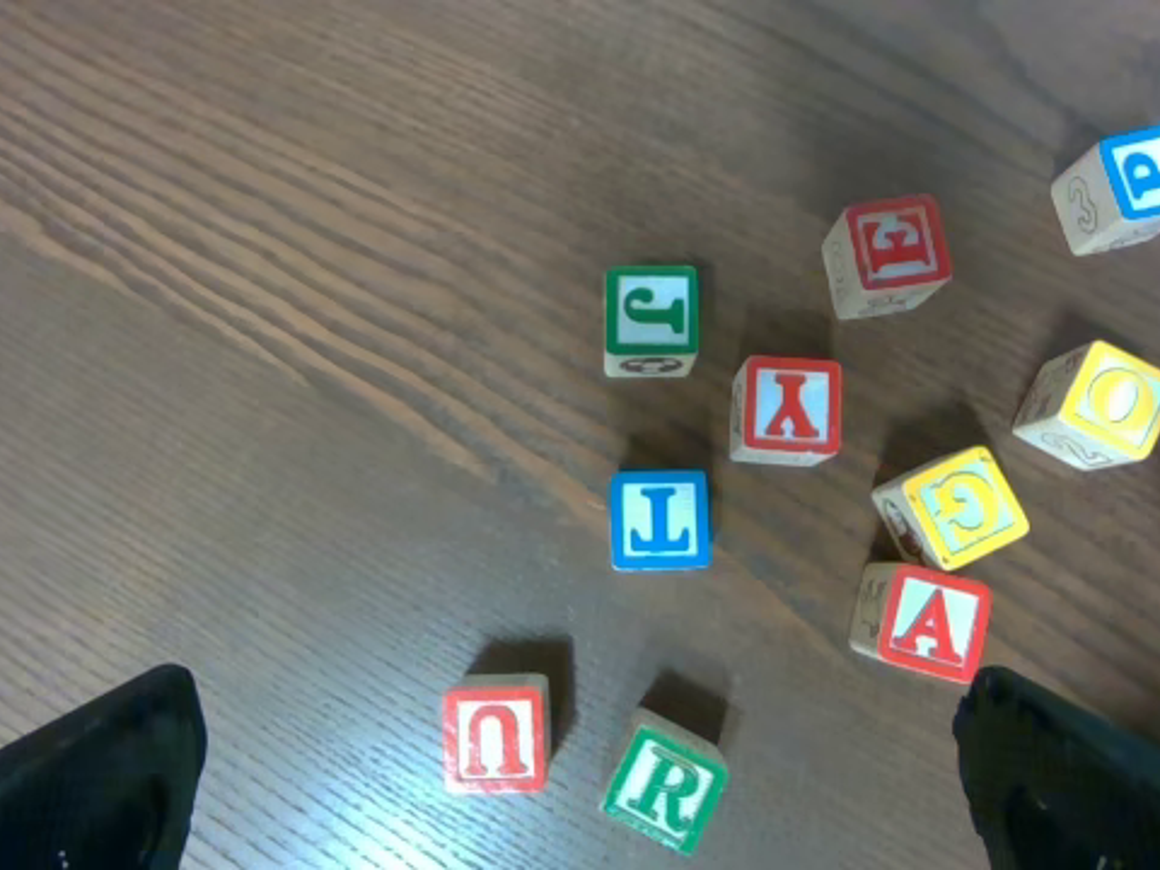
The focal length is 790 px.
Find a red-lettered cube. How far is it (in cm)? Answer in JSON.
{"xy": [496, 704], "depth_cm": 23.6}
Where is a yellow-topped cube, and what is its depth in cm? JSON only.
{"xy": [950, 511], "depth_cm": 23.9}
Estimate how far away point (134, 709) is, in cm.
8.4
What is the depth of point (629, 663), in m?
0.265
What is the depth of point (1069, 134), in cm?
28.7
